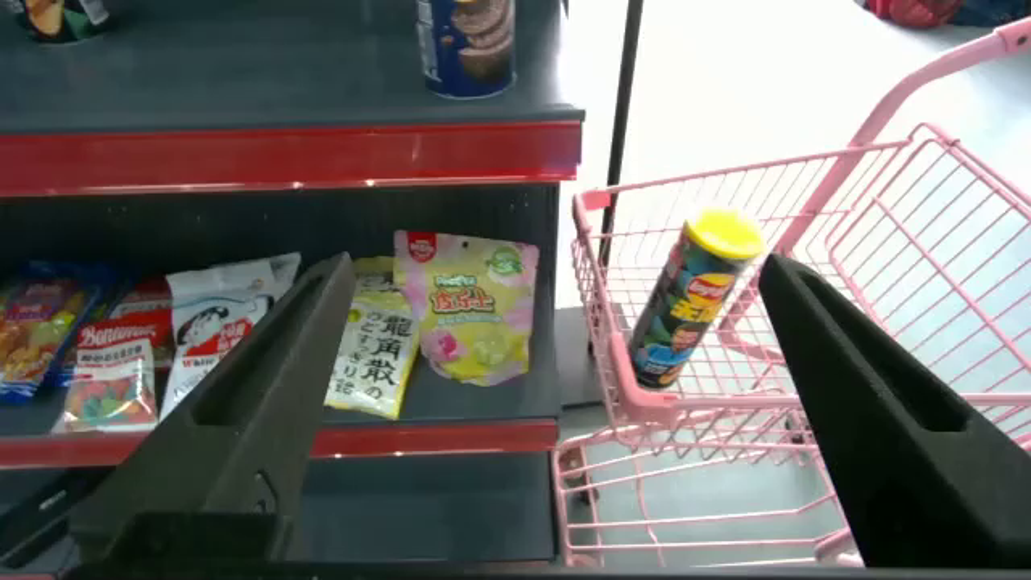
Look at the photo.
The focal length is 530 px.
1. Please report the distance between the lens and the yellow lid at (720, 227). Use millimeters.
448 millimeters.
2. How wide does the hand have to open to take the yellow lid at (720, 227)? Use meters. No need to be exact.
0.06 meters.
